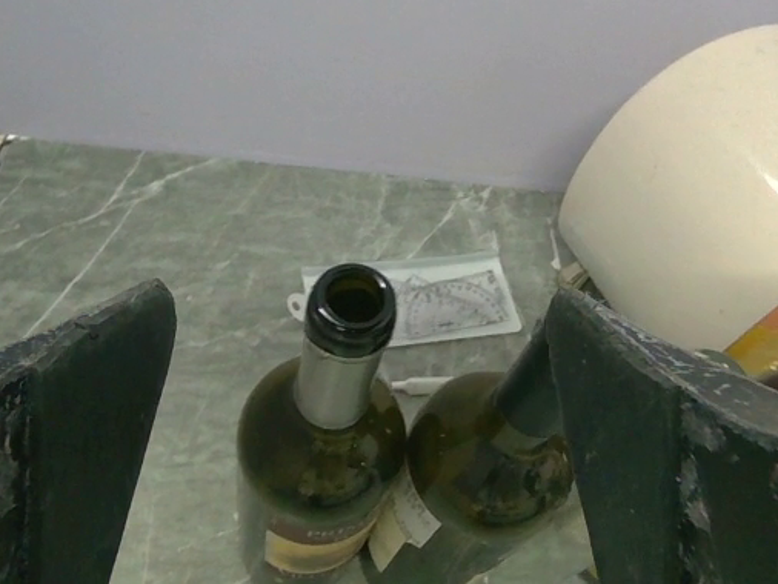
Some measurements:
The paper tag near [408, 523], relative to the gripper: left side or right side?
Pretty sure it's right.
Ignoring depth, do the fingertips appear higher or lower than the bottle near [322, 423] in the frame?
The fingertips are higher in the frame.
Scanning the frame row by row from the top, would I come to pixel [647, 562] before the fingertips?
No.
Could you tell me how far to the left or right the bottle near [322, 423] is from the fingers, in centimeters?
My estimate is 1.8 cm to the left.
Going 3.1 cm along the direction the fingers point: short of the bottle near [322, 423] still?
no
